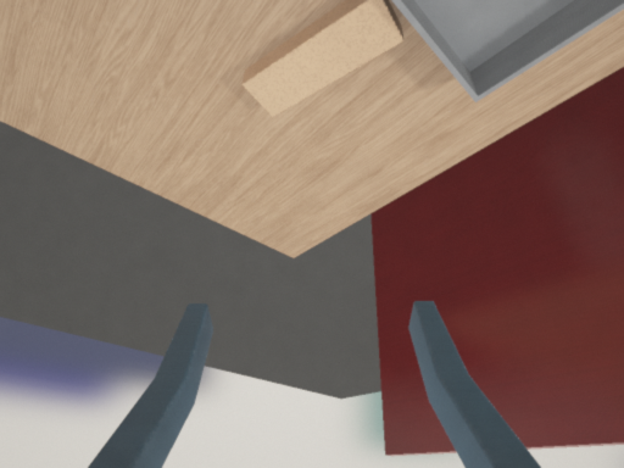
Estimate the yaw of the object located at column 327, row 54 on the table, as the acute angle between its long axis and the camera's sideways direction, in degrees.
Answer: Roughly 35°
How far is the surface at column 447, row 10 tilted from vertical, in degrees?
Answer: Roughly 90°
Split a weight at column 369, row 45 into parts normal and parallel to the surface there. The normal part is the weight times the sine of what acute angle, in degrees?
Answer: Roughly 90°
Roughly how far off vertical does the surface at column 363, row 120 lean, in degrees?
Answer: Roughly 90°
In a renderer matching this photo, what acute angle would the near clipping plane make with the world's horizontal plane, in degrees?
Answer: Roughly 56°
